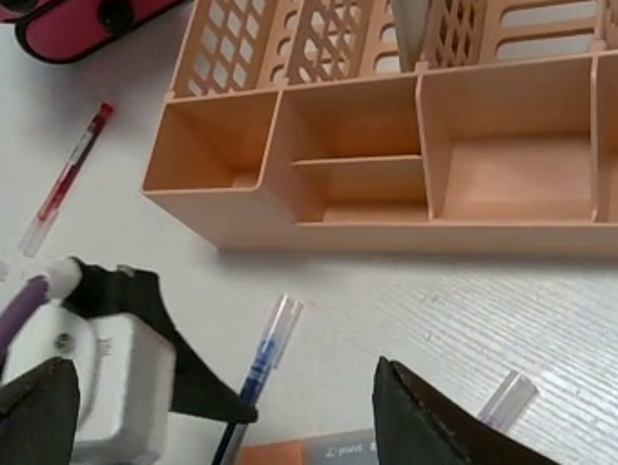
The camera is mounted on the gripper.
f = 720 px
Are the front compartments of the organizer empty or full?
Empty
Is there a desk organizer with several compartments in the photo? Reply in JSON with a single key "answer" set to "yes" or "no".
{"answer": "yes"}
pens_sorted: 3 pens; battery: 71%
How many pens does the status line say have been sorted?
3 pens
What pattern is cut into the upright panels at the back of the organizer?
They have a lattice of rounded, slot-like holes.
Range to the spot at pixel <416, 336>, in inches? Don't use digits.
sixteen inches
